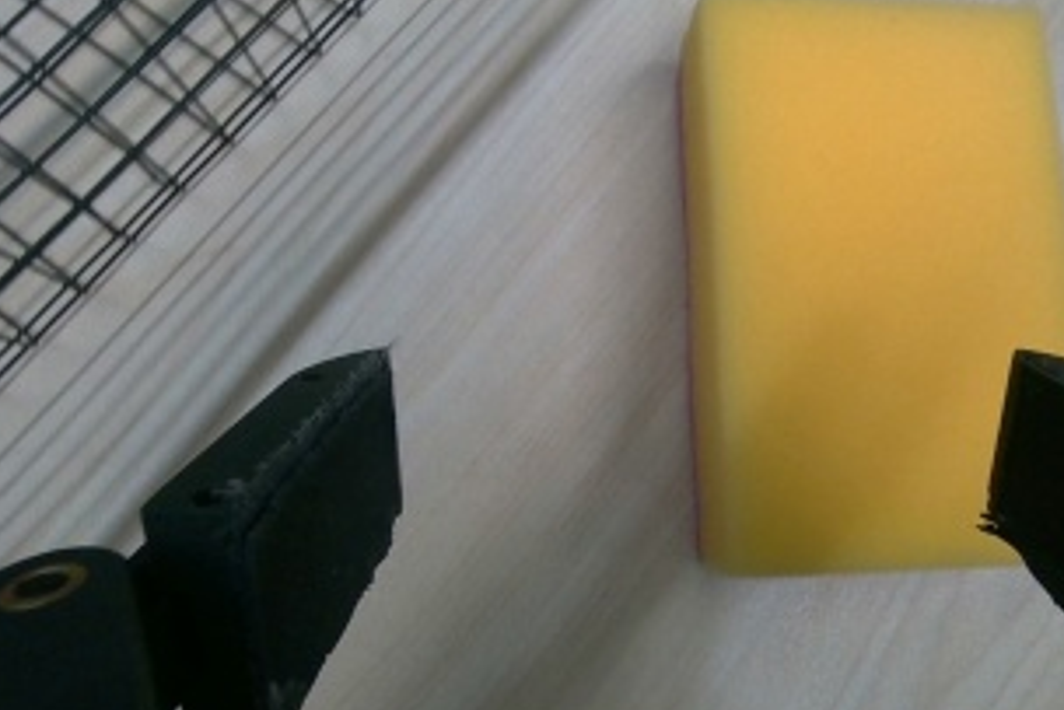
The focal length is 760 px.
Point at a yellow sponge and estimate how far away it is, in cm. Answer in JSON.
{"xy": [880, 229], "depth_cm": 13.8}
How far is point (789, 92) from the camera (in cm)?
14.2
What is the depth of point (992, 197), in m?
0.14
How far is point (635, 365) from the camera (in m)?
0.16
